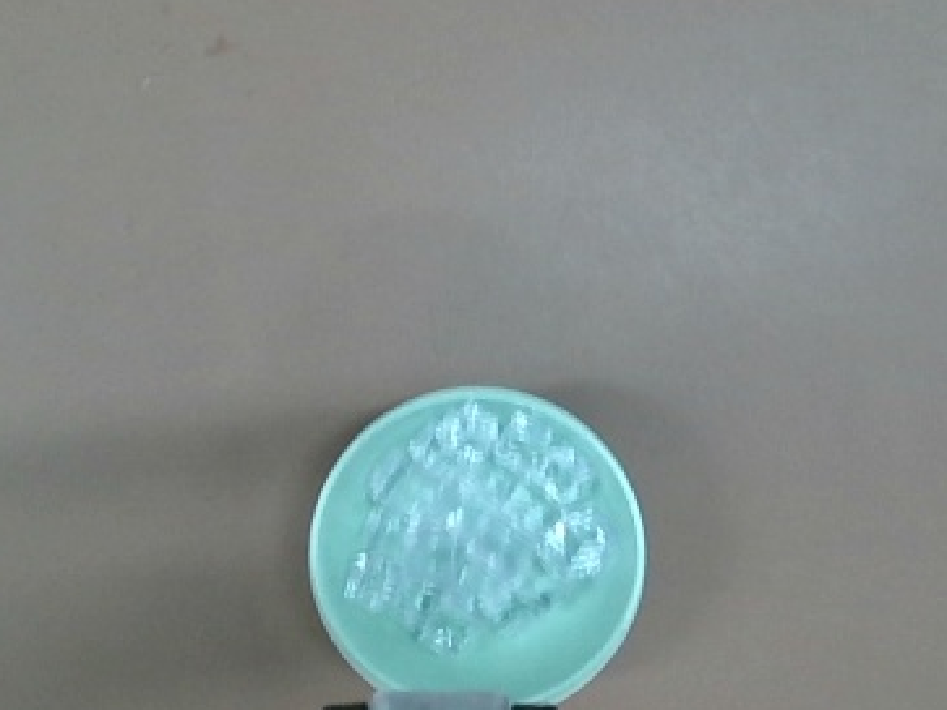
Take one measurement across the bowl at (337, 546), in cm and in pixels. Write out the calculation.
True size: about 13.4 cm
Edges: (312, 529), (645, 555)
Size in the image = sqrt((645 - 312)^2 + (555 - 529)^2) = 334 px
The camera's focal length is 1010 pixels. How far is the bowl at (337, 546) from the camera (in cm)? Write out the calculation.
Distance from the camera = focal length * true size / size in the image = 1010 * 13.4 / 334 = 40.5 cm
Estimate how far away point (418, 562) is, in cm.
43.2
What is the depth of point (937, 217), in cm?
44.1
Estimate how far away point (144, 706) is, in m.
0.467
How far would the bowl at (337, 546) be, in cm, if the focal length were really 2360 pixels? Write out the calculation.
Distance from the camera = focal length * true size / size in the image = 2360 * 13.4 / 334 = 94.7 cm
